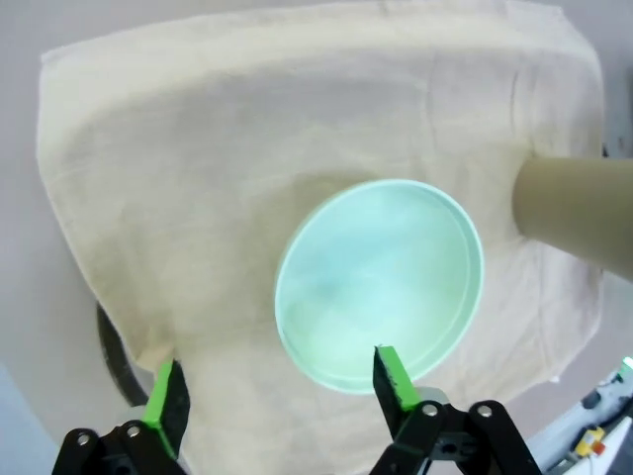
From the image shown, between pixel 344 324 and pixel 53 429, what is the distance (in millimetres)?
245

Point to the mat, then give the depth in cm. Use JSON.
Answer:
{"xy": [199, 148], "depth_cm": 18.1}

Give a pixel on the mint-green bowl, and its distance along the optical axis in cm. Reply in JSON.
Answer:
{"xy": [381, 287], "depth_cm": 21.7}

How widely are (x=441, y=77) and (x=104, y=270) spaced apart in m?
0.225

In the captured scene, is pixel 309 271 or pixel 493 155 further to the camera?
pixel 493 155

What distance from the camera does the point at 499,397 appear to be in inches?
10.87

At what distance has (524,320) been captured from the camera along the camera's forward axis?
0.270 m

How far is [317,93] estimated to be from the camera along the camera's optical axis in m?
0.183

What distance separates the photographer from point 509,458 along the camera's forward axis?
0.218 ft

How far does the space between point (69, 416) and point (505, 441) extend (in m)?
0.279

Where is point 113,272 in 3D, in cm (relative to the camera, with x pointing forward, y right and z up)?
(17.5, -10.6, -1.5)

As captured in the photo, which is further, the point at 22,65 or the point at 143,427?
the point at 22,65

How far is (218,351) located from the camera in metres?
0.214

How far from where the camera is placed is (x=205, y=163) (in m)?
0.185

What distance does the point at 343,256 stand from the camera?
205mm

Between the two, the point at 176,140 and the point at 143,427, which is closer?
the point at 143,427

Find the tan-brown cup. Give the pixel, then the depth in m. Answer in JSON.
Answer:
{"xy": [574, 212], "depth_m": 0.180}

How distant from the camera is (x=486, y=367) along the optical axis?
26.8 cm

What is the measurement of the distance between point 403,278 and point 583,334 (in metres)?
0.248

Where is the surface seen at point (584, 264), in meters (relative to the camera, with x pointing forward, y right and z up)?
(0.270, 0.261, -0.019)
